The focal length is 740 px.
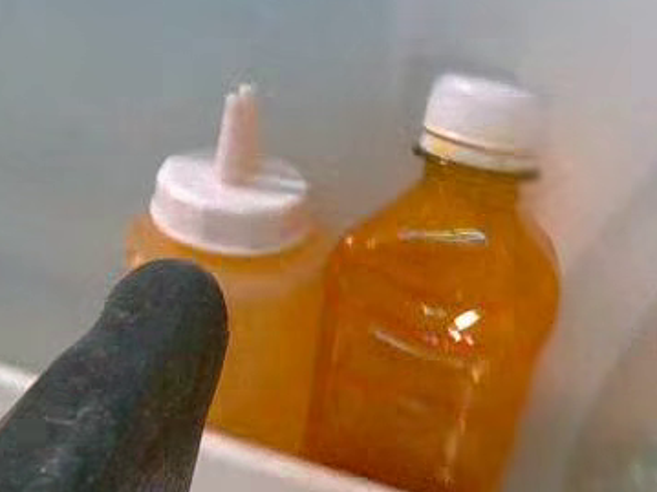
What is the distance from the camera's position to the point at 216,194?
16.8cm

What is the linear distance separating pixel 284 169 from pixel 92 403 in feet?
0.393

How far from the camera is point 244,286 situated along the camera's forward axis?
0.570ft

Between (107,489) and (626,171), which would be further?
(626,171)

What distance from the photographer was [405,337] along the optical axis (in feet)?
0.579

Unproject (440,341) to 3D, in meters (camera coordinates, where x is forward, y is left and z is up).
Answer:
(0.174, -0.027, -0.023)

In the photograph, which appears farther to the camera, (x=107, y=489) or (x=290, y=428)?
(x=290, y=428)

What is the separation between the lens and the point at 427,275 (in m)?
0.175

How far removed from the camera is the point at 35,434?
0.065 metres

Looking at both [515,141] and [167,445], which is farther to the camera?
[515,141]

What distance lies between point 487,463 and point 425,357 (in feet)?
0.125

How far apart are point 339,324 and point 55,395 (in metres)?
0.118

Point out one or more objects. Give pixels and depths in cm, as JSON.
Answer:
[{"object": "orange juice bottle", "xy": [434, 337], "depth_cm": 17.4}]

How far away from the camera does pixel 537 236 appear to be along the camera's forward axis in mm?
184

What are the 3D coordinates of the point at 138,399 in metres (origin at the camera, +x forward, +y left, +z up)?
(0.072, 0.018, -0.015)

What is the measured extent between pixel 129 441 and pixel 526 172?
12.8 centimetres

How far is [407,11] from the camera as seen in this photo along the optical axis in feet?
0.638

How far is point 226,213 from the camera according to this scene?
167 millimetres
